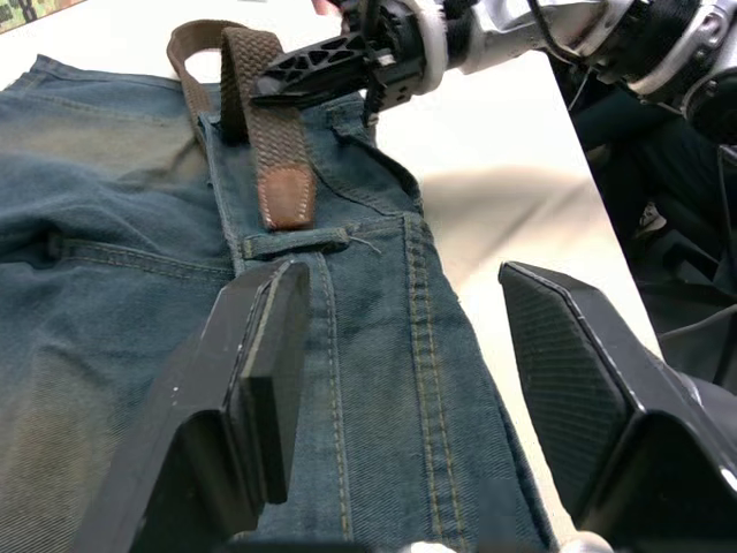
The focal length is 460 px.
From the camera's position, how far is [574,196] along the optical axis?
35.4 centimetres

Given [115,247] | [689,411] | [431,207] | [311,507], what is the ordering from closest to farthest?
1. [689,411]
2. [311,507]
3. [115,247]
4. [431,207]

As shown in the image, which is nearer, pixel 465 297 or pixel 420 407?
pixel 420 407

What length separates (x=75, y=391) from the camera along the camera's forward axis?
186mm

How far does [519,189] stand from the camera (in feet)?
1.160

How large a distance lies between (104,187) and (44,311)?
9.8 cm

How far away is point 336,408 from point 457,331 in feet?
0.237

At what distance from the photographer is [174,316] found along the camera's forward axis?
0.218m

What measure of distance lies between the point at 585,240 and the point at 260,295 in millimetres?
297

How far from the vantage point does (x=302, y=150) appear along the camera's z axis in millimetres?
274

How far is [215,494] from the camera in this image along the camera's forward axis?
0.197ft

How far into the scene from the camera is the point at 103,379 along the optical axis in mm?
191

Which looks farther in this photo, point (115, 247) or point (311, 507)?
point (115, 247)

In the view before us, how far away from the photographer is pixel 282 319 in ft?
0.224

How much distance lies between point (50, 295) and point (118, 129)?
0.173 meters

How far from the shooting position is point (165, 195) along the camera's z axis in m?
0.279

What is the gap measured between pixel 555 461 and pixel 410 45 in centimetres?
23.4

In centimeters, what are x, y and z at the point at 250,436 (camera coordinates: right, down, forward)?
(-1.6, 2.2, 6.2)

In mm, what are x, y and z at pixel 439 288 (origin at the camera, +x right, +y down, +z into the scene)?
(39, 7, 242)

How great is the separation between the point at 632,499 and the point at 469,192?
30.0 cm

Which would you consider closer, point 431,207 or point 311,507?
point 311,507

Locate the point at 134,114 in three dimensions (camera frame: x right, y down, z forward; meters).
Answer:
(-0.185, -0.128, 0.359)

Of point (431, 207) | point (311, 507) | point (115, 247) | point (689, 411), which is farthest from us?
point (431, 207)
